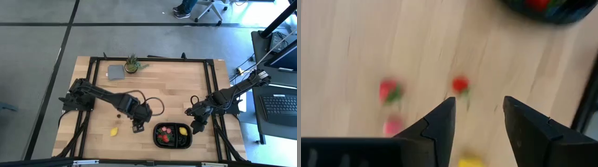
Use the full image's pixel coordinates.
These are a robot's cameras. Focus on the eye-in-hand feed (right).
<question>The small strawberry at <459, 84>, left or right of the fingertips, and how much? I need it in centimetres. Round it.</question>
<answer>1 centimetre to the left</answer>
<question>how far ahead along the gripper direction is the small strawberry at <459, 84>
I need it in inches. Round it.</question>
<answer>roughly 7 inches</answer>
